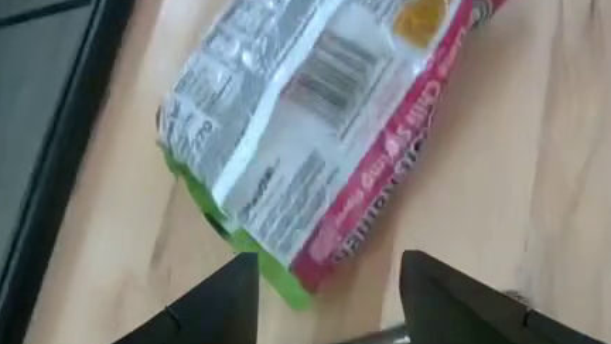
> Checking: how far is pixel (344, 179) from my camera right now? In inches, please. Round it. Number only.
7
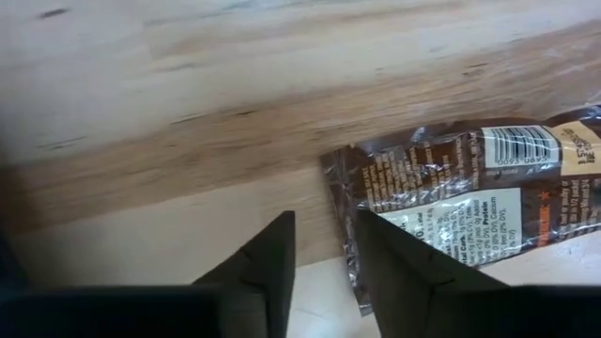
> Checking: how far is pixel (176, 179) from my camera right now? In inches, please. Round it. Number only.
4
